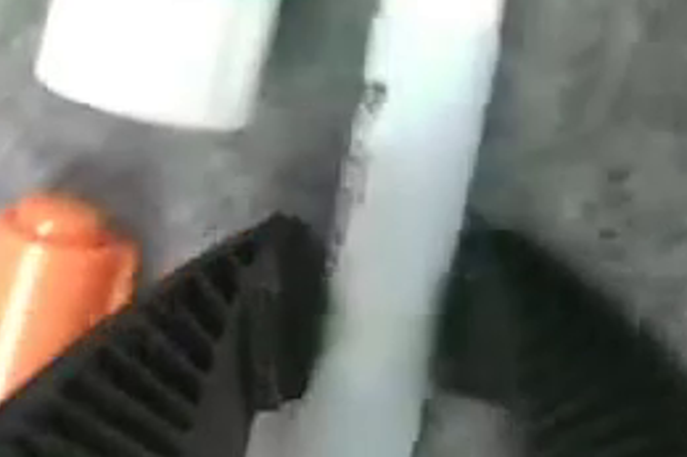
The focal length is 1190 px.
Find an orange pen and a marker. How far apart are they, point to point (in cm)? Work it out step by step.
Orange pen: at (54, 270), depth ≈ 10.9 cm
Marker: at (429, 67), depth ≈ 11.3 cm
Offset across the image ≈ 3.9 cm
Depth offset = 11.3 - 10.9 = 0.4 cm
Straight-line distance = sqrt(offset across the image^2 + depth offset^2) = sqrt(3.9^2 + 0.4^2) = 3.9 cm
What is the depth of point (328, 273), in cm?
11.7
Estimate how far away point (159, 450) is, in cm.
9.3
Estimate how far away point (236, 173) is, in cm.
12.1
